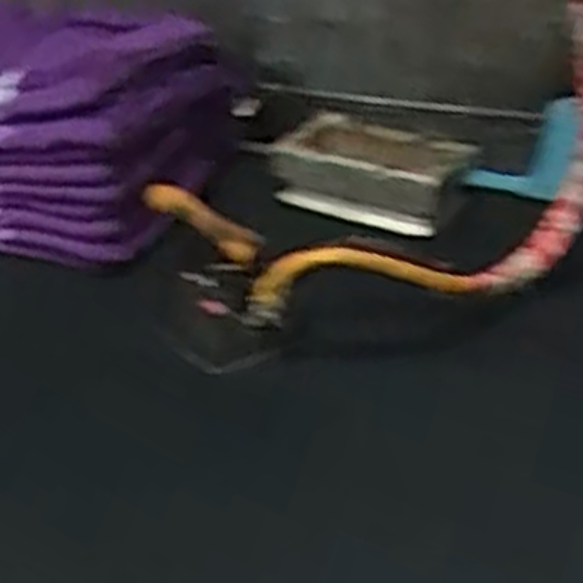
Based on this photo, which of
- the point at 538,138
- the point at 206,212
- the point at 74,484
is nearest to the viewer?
the point at 206,212

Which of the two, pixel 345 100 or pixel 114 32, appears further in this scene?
pixel 345 100

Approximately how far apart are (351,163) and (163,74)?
0.785 ft

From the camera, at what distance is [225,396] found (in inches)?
43.53

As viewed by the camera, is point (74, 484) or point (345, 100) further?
point (345, 100)

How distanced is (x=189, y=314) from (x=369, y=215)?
30.0 centimetres

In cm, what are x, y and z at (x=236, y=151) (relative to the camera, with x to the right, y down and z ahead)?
(-6.8, -16.9, 136.6)

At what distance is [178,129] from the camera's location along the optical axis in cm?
123.6

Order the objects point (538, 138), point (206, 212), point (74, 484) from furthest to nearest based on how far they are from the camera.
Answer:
1. point (538, 138)
2. point (74, 484)
3. point (206, 212)

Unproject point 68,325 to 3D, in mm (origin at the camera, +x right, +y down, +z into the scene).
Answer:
(-237, 36, 1175)

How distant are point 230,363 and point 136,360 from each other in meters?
0.11

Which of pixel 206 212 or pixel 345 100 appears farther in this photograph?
pixel 345 100

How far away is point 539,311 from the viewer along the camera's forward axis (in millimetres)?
1141

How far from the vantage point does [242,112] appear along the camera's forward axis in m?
1.79

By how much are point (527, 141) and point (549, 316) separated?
0.58m

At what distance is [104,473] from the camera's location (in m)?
1.17

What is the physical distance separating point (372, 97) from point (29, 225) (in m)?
0.70

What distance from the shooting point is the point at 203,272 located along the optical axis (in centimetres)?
108.6

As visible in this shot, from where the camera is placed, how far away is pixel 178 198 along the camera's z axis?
1084 millimetres

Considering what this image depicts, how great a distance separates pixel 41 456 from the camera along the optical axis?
118.9 cm

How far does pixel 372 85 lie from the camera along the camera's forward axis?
176.5 cm

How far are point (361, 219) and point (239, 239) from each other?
31.3 cm

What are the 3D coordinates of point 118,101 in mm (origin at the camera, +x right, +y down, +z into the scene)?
(-182, -199, 1176)
